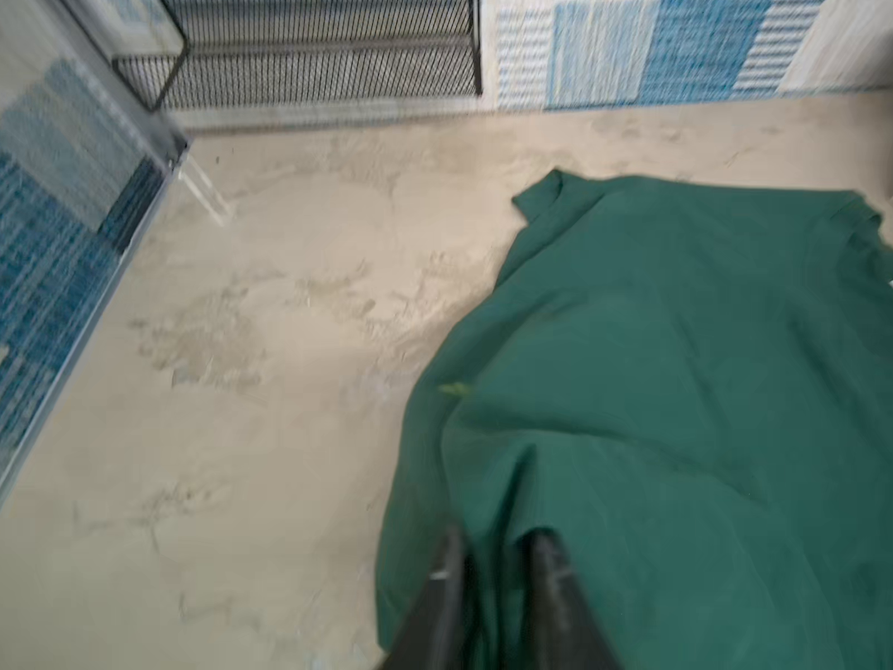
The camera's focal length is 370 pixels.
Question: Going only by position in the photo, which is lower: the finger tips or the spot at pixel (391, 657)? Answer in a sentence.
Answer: In the photo, the spot at pixel (391, 657) appears lower than the finger tips.

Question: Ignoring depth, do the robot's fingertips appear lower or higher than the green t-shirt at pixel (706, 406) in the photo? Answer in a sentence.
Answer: In the photo, the robot's fingertips appear lower than the green t-shirt at pixel (706, 406).

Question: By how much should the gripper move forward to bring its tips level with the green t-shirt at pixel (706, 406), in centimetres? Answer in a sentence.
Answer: The fingertips would come level with the green t-shirt at pixel (706, 406) after a forward move of 15.3 centimetres.

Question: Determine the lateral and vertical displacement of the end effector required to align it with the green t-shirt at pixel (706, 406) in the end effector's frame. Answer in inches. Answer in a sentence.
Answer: The in-plane displacement from the gripper axis to the green t-shirt at pixel (706, 406) amounts to 6.1 inches to the right and 3.3 inches down.

